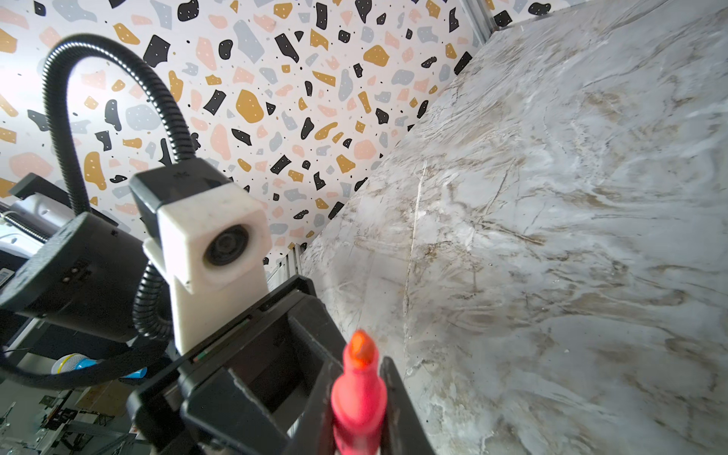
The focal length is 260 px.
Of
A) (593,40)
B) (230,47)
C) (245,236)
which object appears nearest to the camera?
(245,236)

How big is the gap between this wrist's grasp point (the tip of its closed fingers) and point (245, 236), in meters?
0.064

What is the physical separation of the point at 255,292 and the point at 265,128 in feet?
1.826

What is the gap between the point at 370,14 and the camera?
1.920 ft

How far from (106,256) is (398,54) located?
2.232 ft

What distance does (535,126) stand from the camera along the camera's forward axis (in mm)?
362

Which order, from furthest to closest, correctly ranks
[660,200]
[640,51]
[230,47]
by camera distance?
[230,47] → [640,51] → [660,200]

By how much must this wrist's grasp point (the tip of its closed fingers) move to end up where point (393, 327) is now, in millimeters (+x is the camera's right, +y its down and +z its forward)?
(47, 78, 249)

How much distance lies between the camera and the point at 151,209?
92 mm

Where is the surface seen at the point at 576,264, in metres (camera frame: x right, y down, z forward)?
(0.201, 0.034, 0.236)

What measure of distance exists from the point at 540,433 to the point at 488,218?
0.210m

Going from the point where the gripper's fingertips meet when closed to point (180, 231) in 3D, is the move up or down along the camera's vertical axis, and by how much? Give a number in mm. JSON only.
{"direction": "up", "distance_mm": 49}

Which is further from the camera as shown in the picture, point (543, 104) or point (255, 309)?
point (543, 104)

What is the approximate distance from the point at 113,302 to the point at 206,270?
10.2 cm

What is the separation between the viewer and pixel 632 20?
1.136 feet

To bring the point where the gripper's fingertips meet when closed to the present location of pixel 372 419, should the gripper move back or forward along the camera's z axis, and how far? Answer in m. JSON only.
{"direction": "back", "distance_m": 0.034}

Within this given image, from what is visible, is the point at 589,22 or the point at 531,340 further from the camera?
the point at 589,22

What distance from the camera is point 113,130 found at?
539 millimetres

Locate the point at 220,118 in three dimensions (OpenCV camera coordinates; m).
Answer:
(-0.315, -0.228, 0.582)

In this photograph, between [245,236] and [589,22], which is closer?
[245,236]

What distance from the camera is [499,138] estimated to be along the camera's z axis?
39.8 cm

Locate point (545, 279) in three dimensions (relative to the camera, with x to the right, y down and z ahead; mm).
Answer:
(181, 49, 247)

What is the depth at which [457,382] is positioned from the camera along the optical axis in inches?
9.90

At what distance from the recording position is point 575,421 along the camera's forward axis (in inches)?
7.26

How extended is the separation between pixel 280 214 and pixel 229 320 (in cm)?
58.2

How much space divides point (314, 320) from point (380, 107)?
24.85 inches

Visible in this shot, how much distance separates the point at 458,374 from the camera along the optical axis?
0.838 ft
